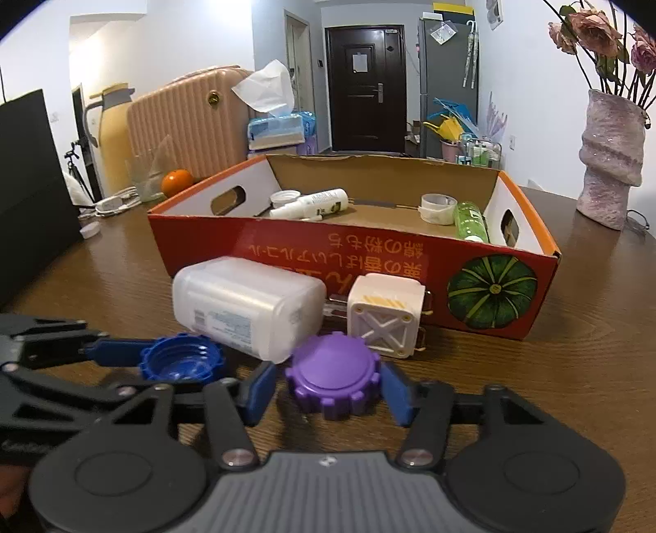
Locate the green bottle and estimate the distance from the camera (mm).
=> <470, 222>, 271 mm
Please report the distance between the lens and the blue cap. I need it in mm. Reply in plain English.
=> Looking through the camera, the blue cap is about 173 mm away.
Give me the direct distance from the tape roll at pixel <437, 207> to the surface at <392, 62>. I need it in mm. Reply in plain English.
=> The tape roll at pixel <437, 207> and the surface at <392, 62> are 4581 mm apart.
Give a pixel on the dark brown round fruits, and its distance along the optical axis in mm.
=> No dark brown round fruits in view, so I can't say.
